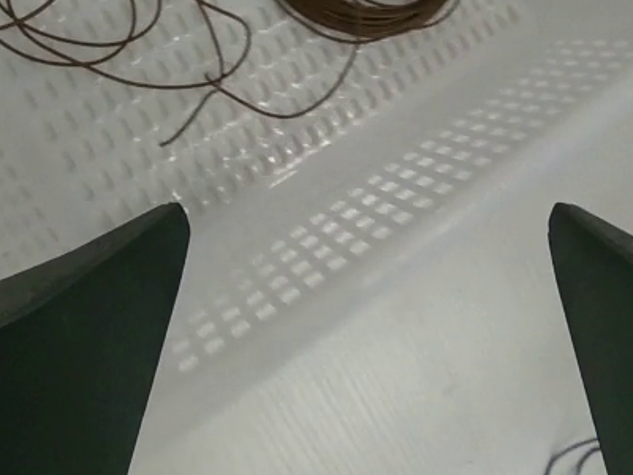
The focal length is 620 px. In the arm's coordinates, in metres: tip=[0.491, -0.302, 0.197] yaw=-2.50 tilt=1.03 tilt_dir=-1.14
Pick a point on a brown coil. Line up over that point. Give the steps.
Brown coil: pixel (353, 11)
Where the gripper would land: (237, 223)
Gap right in the picture ≈ 0.052 m
Gap up in the picture ≈ 0.107 m
Picture right, in the arm's axes = (cos(yaw), sin(yaw)) = (cos(-2.50), sin(-2.50)) = (-0.801, -0.598)
Picture up, in the arm's axes = (-sin(yaw), cos(yaw)) = (0.598, -0.801)
Move = gap right × picture right + gap up × picture up = 0.052 × (-0.801, -0.598) + 0.107 × (0.598, -0.801) = (0.022, -0.117) m
New position = tip + move = (0.491, -0.302) + (0.022, -0.117) = (0.513, -0.419) m
Length of the move = √(0.022² + (-0.117)²) = 0.119 m
Lined up already (within 0.02 m)? 0.119 ≥ 0.02, so no
